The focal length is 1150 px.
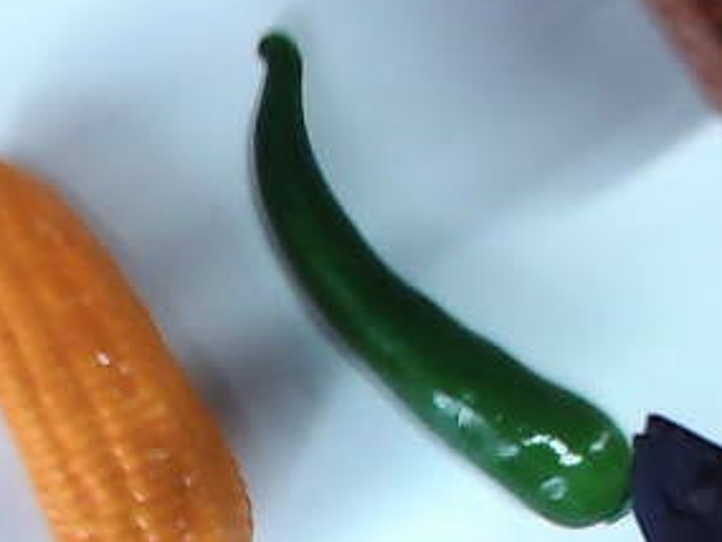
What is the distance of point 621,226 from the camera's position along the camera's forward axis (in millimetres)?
342

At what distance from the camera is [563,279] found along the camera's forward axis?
13.35 inches

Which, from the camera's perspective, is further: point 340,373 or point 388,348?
point 340,373

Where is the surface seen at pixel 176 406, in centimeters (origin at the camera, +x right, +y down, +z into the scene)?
(-4.5, 3.3, 27.9)

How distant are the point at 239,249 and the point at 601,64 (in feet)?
0.389

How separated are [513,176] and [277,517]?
0.120 metres

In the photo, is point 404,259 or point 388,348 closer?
point 388,348

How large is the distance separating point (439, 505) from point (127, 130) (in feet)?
0.464

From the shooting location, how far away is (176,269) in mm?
328

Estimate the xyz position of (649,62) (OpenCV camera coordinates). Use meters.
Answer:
(0.084, -0.061, 0.344)

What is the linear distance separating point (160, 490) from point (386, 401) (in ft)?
0.278

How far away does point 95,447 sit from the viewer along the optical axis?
0.876ft

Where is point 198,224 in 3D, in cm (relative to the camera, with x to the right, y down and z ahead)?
(-4.7, -1.4, 33.0)

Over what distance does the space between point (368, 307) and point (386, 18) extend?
0.302 ft

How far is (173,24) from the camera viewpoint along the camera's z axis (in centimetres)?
33.6

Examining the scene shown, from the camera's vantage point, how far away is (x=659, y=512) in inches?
4.16

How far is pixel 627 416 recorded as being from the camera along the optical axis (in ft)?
1.114

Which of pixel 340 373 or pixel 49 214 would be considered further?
pixel 340 373

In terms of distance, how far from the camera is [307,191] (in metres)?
0.310

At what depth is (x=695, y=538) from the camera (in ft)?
0.322

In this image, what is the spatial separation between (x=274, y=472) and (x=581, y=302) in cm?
10.1
